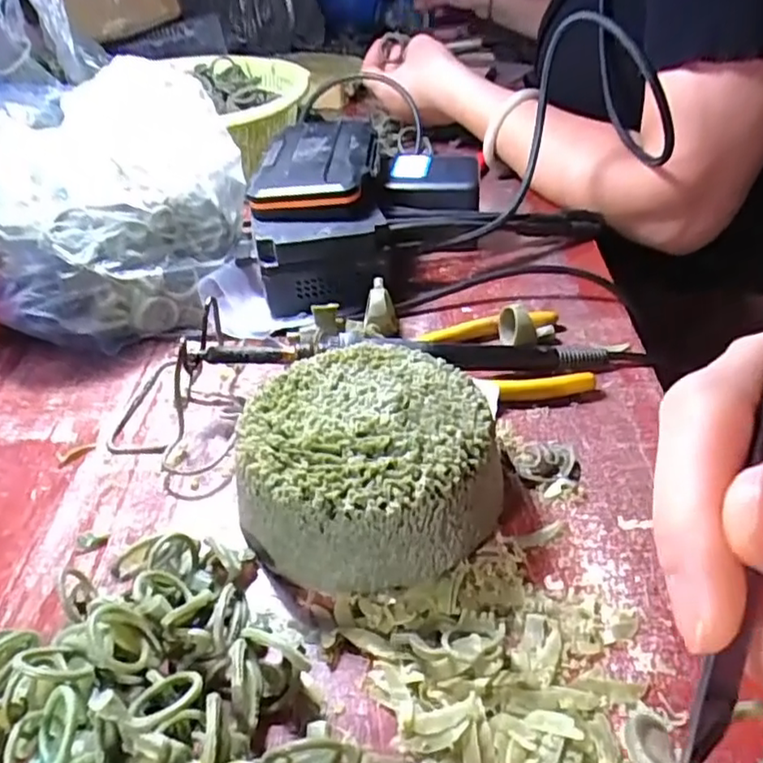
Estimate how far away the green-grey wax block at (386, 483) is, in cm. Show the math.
Edges: (236, 468), (502, 468)
True size: about 10.9 cm
Apparent size = 502 - 236 = 266 px
Focal length: about 650 px
Depth = focal length * true size / apparent size = 650 * 10.9 / 266 = 26.6 cm
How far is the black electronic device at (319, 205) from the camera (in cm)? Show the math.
Edges: (308, 119), (308, 312)
True size: about 12.7 cm
Apparent size = 312 - 119 = 193 px
Depth = focal length * true size / apparent size = 650 * 12.7 / 193 = 42.8 cm
